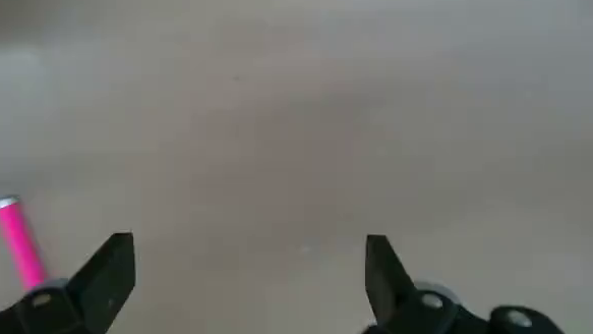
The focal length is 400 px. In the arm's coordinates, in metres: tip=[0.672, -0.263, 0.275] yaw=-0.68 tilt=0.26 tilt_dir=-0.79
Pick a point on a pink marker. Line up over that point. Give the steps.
Pink marker: pixel (14, 228)
Where the gripper would land: (203, 121)
Error right in the image ≈ -0.188 m
Error up in the image ≈ -0.097 m
Image right, in the arm's axes = (cos(yaw), sin(yaw)) = (cos(-0.68), sin(-0.68)) = (0.778, -0.629)
Image up, in the arm's axes = (-sin(yaw), cos(yaw)) = (0.629, 0.778)
Move = error right × image right + error up × image up = -0.188 × (0.778, -0.629) + (-0.097) × (0.629, 0.778) = (-0.207, 0.043) m
New position = tip + move = (0.672, -0.263) + (-0.207, 0.043) = (0.465, -0.220) m
Distance to move = √((-0.207)² + 0.043²) = 0.211 m
Already lined up (within 0.02 m)? 0.211 ≥ 0.02, so no
